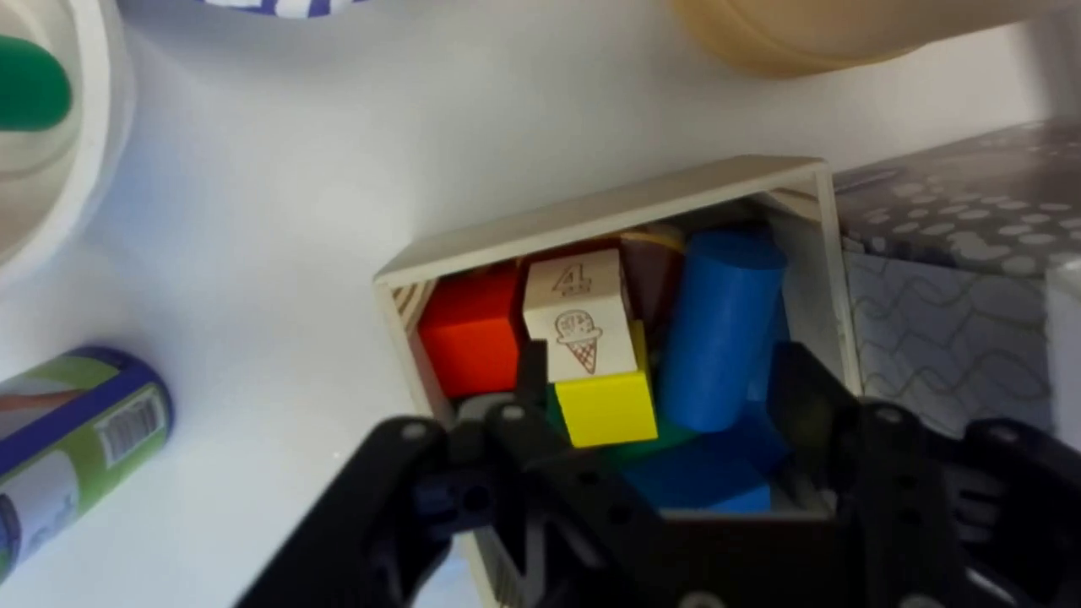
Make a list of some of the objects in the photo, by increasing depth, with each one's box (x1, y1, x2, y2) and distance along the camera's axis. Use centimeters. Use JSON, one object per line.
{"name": "patterned gray box", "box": [835, 122, 1081, 434], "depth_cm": 14.3}
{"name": "white wooden block", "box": [523, 249, 637, 383], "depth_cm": 18.0}
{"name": "wooden box", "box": [374, 156, 860, 605], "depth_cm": 18.3}
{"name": "blue cylinder", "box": [658, 231, 786, 432], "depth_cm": 18.5}
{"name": "red block", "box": [418, 264, 524, 399], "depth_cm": 18.5}
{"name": "green can", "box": [0, 347, 174, 582], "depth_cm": 19.5}
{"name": "yellow block", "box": [555, 321, 658, 448], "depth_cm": 19.6}
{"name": "green plastic object", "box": [0, 35, 73, 132], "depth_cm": 19.7}
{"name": "blue block", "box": [623, 442, 770, 513], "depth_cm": 20.7}
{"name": "white bowl", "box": [0, 0, 135, 292], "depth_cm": 21.4}
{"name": "green plastic object", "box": [602, 414, 699, 468], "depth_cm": 21.7}

